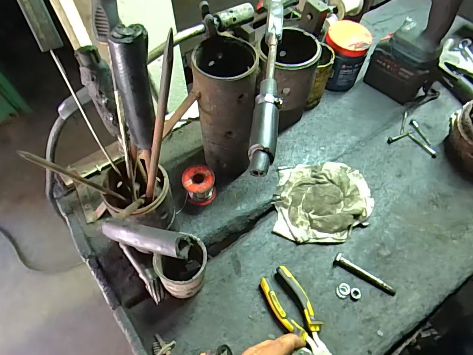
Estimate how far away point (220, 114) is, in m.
0.473
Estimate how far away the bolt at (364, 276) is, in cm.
50.2
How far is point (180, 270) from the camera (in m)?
0.423
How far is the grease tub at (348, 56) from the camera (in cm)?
67.1
